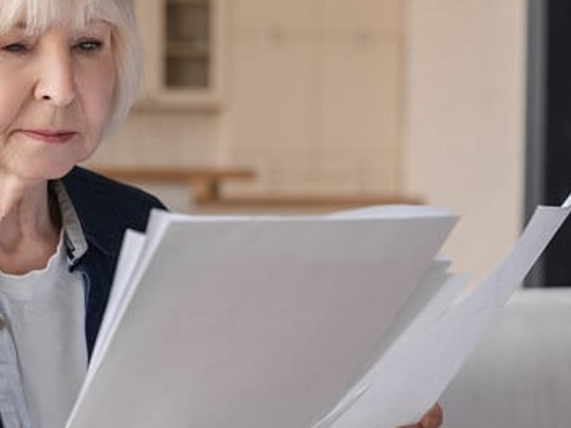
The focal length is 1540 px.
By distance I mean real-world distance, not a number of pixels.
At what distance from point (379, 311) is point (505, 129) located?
6664mm

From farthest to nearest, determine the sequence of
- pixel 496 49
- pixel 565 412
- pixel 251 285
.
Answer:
pixel 496 49 → pixel 565 412 → pixel 251 285

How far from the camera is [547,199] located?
3.76 m

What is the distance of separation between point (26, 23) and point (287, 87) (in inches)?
296

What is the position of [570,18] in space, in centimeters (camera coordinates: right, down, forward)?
(69, -47, 381)

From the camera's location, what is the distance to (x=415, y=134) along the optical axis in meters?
8.77

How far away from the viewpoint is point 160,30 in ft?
28.1

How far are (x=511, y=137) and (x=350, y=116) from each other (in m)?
1.46

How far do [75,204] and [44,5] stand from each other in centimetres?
30

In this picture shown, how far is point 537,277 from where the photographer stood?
4102mm

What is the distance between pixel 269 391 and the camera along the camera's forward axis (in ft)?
3.51

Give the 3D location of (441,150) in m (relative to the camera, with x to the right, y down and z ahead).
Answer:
(0.84, -0.34, 8.42)

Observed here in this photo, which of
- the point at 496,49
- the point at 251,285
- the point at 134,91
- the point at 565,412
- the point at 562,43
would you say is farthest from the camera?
the point at 496,49

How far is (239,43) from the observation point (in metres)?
8.66

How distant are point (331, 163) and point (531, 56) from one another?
16.5ft

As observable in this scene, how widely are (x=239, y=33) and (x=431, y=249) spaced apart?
7.68 meters

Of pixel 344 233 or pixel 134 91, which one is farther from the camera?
pixel 134 91

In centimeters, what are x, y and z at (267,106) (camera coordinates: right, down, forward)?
(-10, -60, 869)

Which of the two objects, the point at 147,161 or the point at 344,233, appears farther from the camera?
the point at 147,161

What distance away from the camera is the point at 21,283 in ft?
4.53

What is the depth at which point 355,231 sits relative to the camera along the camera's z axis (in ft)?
3.26

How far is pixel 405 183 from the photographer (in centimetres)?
890

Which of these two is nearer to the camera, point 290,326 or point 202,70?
point 290,326
